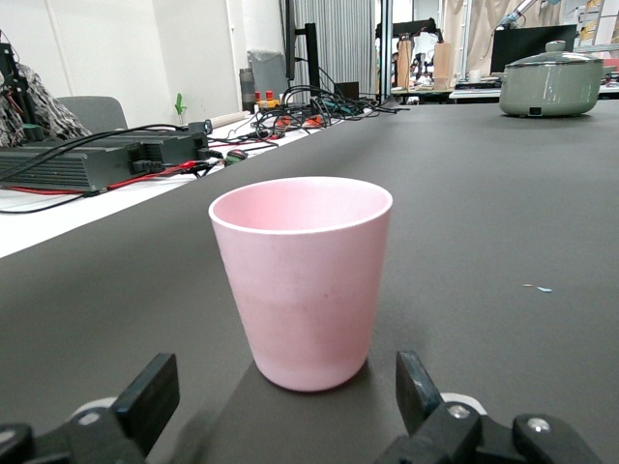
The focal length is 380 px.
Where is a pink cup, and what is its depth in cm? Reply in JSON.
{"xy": [302, 241], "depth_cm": 12.6}
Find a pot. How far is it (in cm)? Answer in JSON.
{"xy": [555, 82], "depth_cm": 96.4}
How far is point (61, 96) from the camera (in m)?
2.074
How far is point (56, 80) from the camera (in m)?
2.040
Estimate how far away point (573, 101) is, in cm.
97.1
